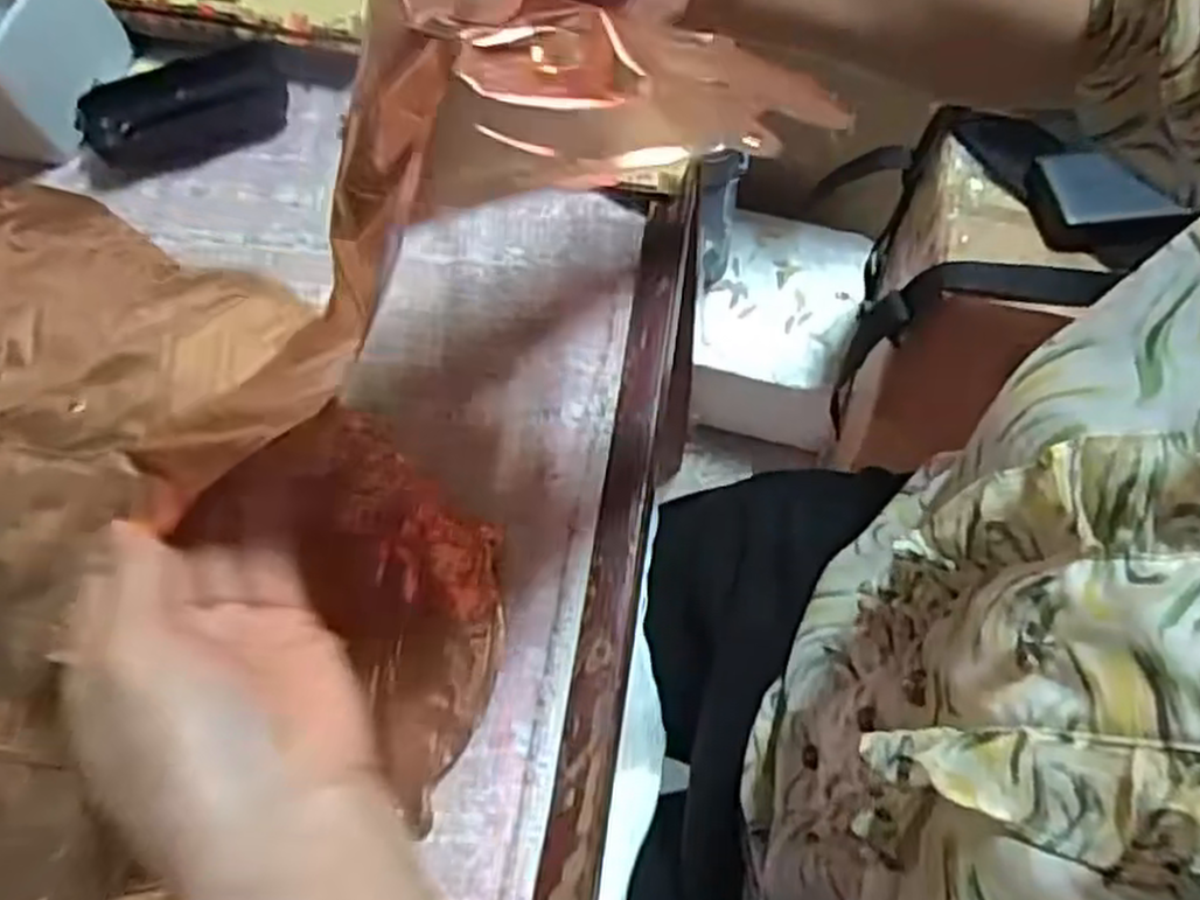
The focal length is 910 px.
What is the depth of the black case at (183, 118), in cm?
51.1
